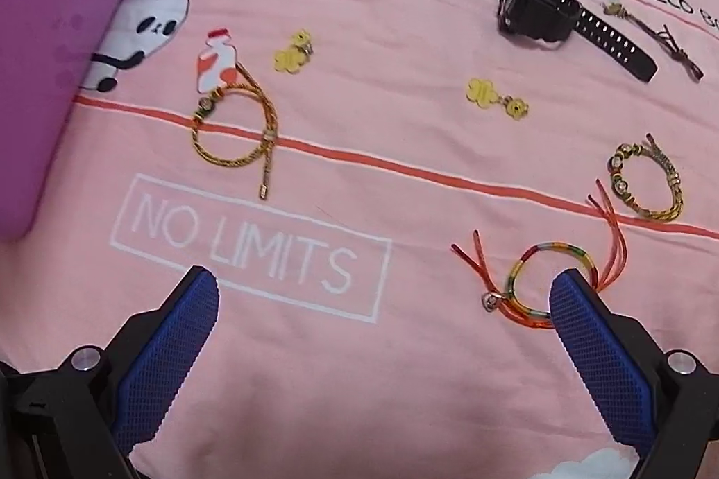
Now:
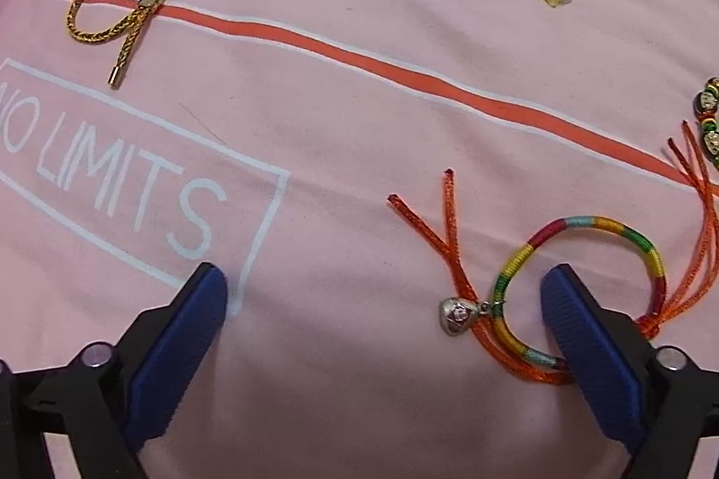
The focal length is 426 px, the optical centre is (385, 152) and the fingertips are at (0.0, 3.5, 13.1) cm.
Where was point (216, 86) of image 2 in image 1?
[335, 194]
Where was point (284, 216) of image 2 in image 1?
[393, 263]
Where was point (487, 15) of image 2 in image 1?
[482, 134]
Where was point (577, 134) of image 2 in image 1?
[539, 198]
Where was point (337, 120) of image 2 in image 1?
[413, 209]
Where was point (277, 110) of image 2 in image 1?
[377, 206]
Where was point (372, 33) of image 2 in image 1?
[420, 154]
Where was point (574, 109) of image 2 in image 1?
[536, 184]
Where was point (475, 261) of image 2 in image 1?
[495, 272]
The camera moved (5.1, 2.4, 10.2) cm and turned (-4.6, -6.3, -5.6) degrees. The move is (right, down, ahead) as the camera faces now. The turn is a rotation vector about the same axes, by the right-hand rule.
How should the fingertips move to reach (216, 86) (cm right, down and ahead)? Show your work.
Match in image 1: (335, 194)
Lens distortion: small
Without the rotation = (335, 194) rotated by (4.6, 6.3, 5.6) degrees = (380, 157)
Shift in x = 380 - 216 = 164 px
Pixels from centre = 380 - 385 = -5 px
Depth = (focal length * move right - pixels from centre * move ahead) / shift = (426 * 5.1 - (-5) * 10.2) / 164 = (2172.6 - (-51)) / 164 = 2223.6 / 164 = 13.6 cm
Right of the camera ≈ -5.7 cm
Down from the camera ≈ -2.2 cm
From the fingertips = (right, down, depth) - fingertips = (-5.7, -2.2, 13.6) - (0.0, 3.5, 13.1) = (-5.7, -5.7, 0.5) cm
Is that point where the fingertips would close? no
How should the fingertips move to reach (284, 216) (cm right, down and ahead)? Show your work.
Match in image 1: (393, 263)
Lens distortion: small
Without the rotation = (393, 263) rotated by (4.6, 6.3, 5.6) degrees = (430, 230)
Shift in x = 430 - 284 = 146 px
Pixels from centre = 430 - 385 = 45 px
Depth = (focal length * move right - pixels from centre * move ahead) / shift = (426 * 5.1 - 45 * 10.2) / 146 = (2172.6 - 459) / 146 = 1713.6 / 146 = 11.7 cm
Right of the camera = (x - centre x) * depth / focal length = (284 - 385) * 11.7 / 426 = -2.8 cm
Down from the camera = (y - centre y) * depth / focal length = (216 - 152) * 11.7 / 426 = 1.8 cm
From the fingertips = (right, down, depth) - fingertips = (-2.8, 1.8, 11.7) - (0.0, 3.5, 13.1) = (-2.8, -1.7, -1.4) cm
Is that point where the fingertips would close? no
